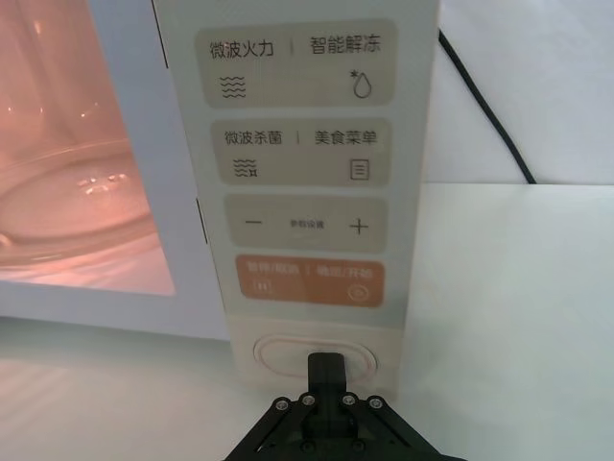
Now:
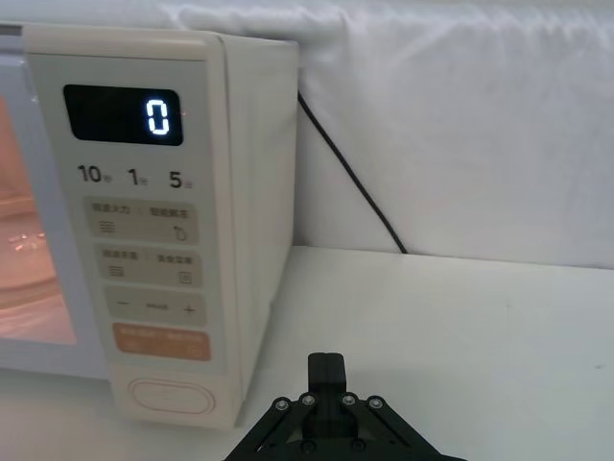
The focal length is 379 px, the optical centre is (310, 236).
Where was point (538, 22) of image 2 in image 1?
out of view
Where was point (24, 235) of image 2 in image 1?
[93, 179]
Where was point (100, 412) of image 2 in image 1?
[209, 379]
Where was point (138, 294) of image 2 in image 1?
[279, 205]
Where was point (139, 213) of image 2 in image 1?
[291, 52]
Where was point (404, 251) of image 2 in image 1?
[531, 180]
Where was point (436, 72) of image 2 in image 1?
out of view
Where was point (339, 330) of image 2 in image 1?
[484, 274]
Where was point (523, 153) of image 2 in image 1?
out of view
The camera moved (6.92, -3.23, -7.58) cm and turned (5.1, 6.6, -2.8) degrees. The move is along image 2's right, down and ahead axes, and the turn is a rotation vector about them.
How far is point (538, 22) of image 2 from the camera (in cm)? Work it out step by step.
In image 1: out of view, so can't triangulate
Depth by eye ≈ 37.6 cm
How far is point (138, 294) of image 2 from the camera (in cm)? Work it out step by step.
In image 1: (279, 205)
Lens distortion: small
With the camera's turn undone = (279, 205) rotated by (-5.1, -6.6, 2.8) degrees = (235, 236)
Disparity in x = 235 - 138 = 97 px
Pixels from centre = 235 - 310 = -75 px
Depth = (focal length · move right - pixels from centre · move ahead) / disparity = (379 · 6.92 - (-75) · (-7.58)) / 97 = (2622.68 - 568.5) / 97 = 2054.18 / 97 = 21.2 cm
